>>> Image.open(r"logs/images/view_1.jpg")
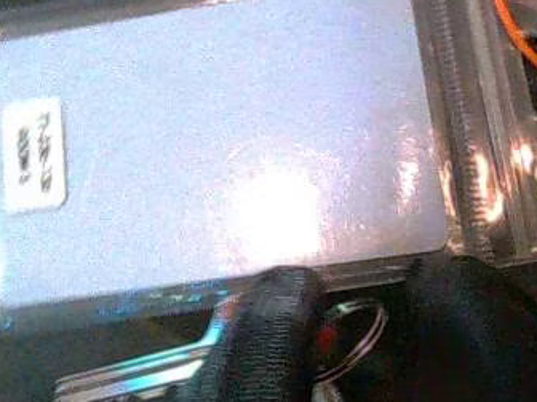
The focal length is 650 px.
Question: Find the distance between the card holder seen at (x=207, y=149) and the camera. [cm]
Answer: 11.1 cm

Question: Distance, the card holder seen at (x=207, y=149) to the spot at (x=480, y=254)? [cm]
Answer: 5.0 cm

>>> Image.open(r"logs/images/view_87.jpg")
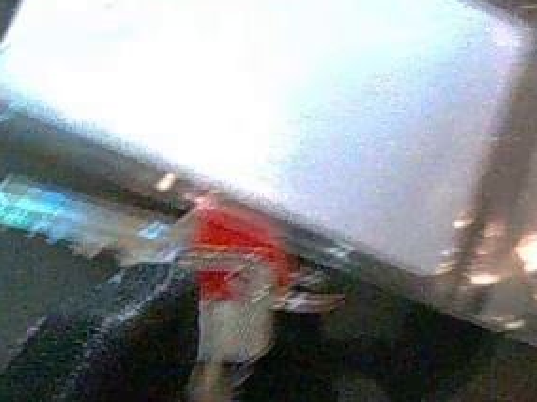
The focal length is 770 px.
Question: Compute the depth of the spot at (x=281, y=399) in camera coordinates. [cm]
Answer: 14.2 cm

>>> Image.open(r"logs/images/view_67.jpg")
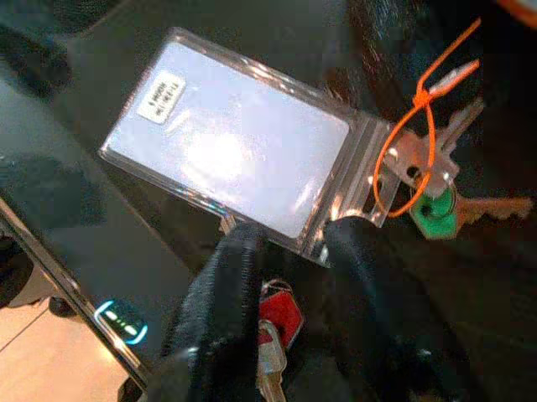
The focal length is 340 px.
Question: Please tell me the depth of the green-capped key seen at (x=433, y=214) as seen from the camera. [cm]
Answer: 13.5 cm

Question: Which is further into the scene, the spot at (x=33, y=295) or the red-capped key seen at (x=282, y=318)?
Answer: the spot at (x=33, y=295)

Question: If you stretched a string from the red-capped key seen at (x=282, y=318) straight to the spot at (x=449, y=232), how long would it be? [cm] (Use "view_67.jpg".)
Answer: 7.5 cm

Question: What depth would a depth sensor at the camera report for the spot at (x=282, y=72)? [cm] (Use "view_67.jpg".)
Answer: 14.1 cm

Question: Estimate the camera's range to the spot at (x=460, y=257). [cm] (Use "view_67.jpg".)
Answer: 13.8 cm

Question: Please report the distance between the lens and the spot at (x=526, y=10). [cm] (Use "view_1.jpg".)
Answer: 11.2 cm

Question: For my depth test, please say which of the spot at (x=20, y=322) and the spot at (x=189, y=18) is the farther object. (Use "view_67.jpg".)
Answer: the spot at (x=20, y=322)

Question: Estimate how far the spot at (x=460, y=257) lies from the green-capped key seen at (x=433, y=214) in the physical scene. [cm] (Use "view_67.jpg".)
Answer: 2.2 cm

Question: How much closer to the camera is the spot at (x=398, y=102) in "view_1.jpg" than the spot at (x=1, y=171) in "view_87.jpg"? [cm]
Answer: 3.9 cm

